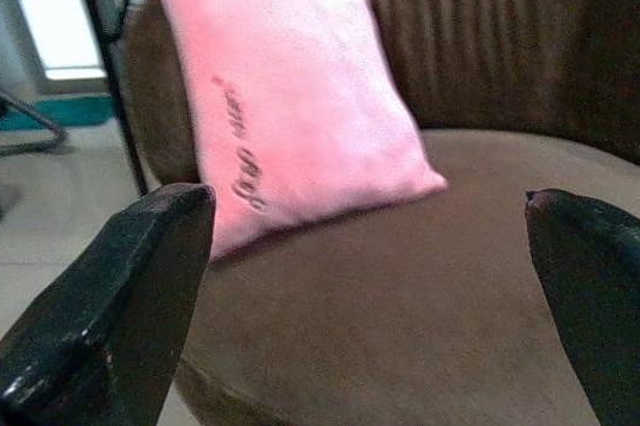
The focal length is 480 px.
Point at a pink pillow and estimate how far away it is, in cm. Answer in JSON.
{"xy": [306, 134], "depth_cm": 47.5}
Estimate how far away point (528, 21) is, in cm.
68.3
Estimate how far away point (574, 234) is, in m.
0.084
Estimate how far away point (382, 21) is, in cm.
72.2
